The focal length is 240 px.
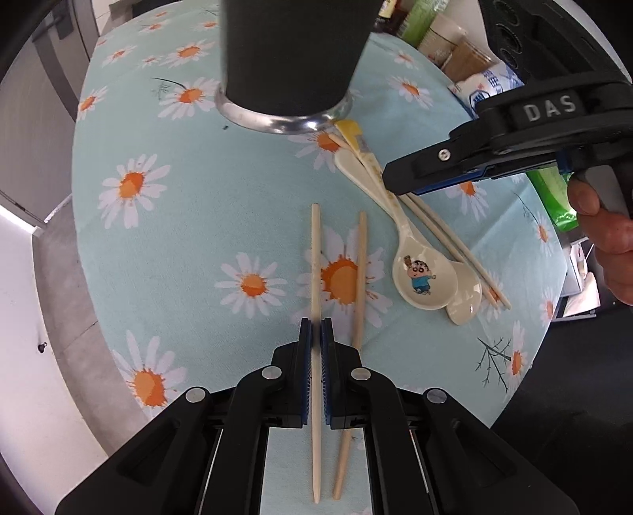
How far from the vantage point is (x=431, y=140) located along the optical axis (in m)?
0.196

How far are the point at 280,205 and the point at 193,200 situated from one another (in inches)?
2.24

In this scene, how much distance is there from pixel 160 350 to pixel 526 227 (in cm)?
35.8

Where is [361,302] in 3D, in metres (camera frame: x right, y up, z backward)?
(0.026, -0.022, -0.141)

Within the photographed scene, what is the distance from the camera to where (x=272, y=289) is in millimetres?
135

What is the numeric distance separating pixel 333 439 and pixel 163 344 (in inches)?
4.48

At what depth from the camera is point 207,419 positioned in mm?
60

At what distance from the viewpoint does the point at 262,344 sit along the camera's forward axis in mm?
127

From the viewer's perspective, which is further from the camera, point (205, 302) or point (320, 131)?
point (320, 131)

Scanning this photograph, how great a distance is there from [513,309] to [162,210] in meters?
0.296

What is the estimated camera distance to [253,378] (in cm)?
7.6

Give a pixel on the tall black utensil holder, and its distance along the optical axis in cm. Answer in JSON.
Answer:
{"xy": [289, 56], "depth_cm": 10.4}

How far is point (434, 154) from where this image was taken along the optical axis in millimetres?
98

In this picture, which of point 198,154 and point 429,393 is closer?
point 429,393

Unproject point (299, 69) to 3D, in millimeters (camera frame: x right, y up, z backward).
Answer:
(-11, 121, -116)

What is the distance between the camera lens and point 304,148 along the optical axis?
16.2 centimetres

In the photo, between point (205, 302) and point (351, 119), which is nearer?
point (205, 302)

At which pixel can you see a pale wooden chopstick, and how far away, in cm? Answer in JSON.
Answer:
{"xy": [315, 254], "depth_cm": 14.5}

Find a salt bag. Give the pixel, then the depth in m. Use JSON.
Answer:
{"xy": [487, 91], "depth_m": 0.198}

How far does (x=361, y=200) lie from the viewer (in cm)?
16.1
